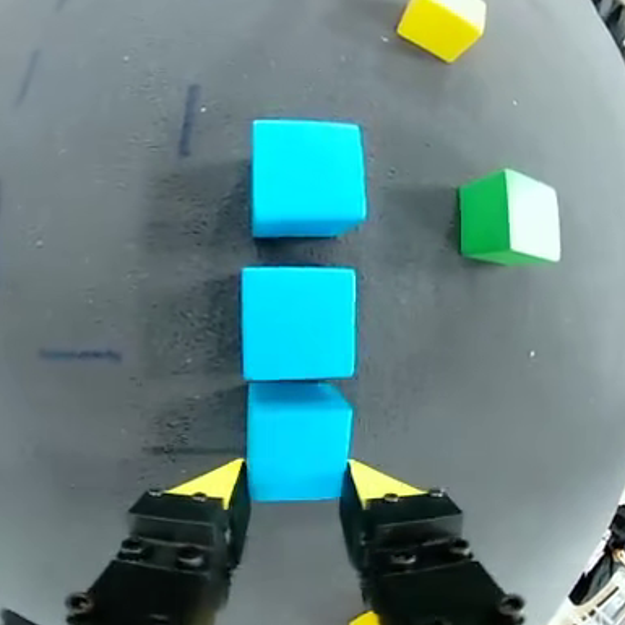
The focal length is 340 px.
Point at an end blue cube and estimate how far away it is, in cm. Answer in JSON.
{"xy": [296, 443], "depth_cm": 9.4}
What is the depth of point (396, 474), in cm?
13.4
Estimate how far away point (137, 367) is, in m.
0.11
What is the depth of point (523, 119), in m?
0.12
